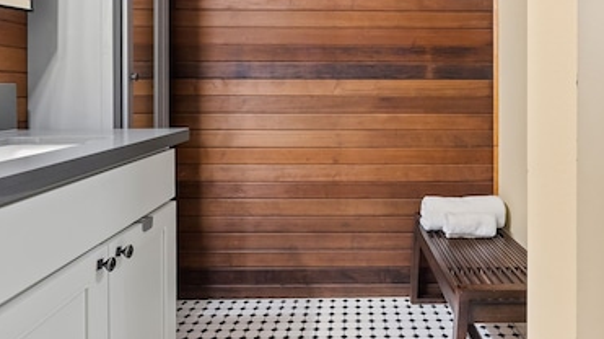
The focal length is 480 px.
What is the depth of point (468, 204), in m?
2.123
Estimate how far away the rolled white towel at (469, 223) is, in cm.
199.2
